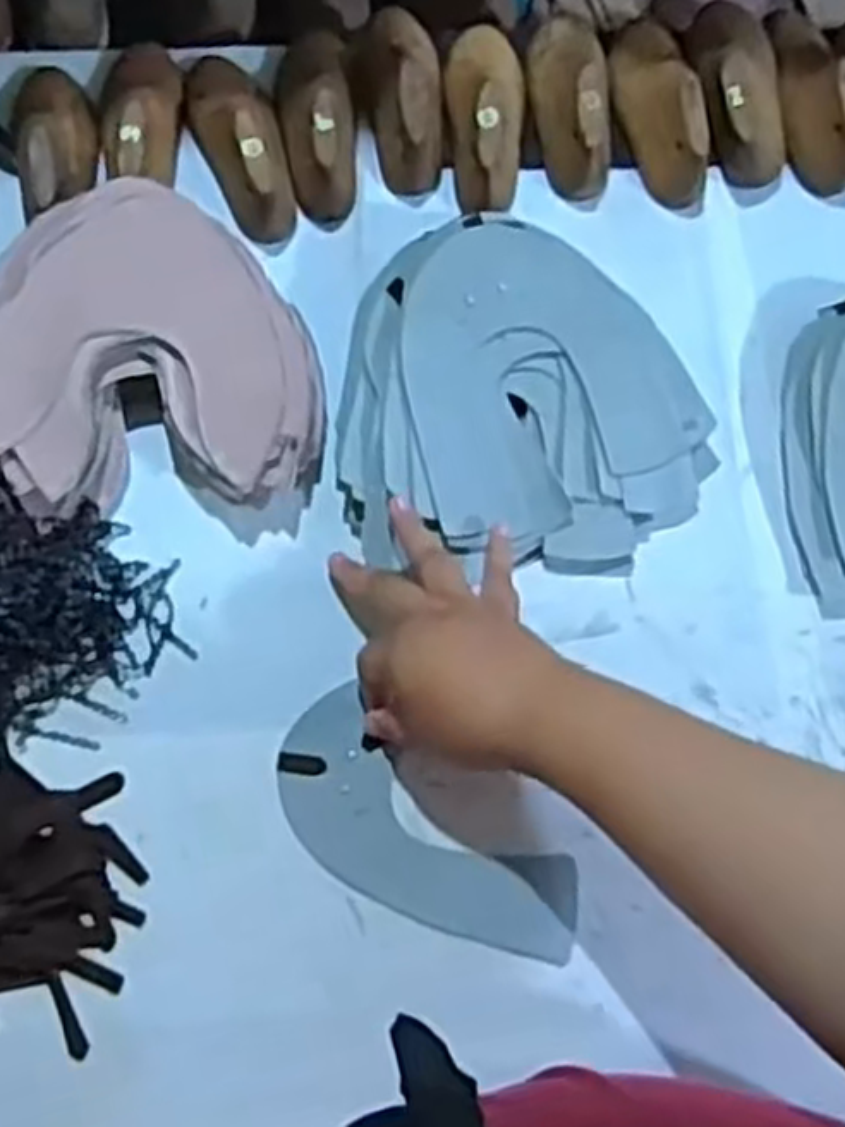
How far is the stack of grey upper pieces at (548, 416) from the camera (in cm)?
70.7
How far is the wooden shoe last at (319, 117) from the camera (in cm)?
78.5
